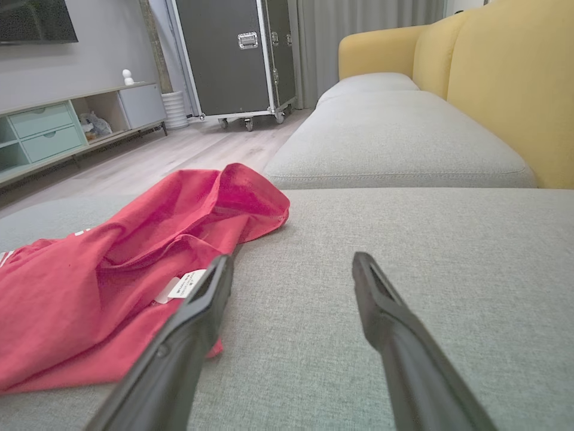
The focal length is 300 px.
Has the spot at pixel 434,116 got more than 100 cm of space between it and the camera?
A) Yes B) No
B

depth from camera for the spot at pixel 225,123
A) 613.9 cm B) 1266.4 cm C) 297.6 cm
C

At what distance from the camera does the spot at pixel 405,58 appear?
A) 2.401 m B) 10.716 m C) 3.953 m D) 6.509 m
A

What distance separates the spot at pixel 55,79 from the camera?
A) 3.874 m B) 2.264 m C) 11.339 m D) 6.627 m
B

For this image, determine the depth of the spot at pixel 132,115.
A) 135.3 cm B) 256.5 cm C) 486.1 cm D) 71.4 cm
B

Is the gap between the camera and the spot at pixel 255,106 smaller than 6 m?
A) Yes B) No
A

